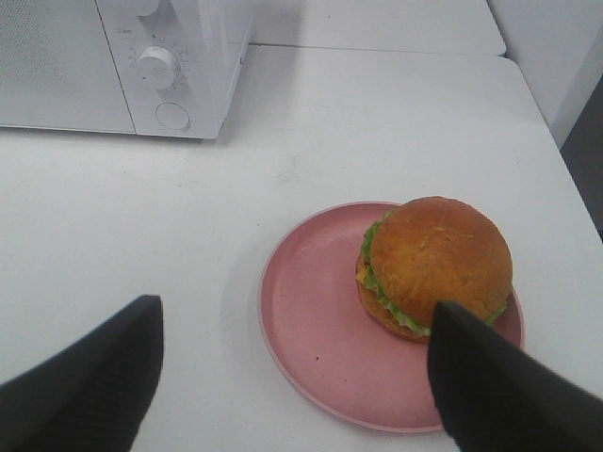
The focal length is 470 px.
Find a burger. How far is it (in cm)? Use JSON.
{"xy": [438, 259], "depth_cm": 30.5}
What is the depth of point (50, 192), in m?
0.49
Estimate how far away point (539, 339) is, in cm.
8.9
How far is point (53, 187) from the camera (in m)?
0.49
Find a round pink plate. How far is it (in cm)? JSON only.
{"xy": [301, 330], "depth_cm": 38.0}
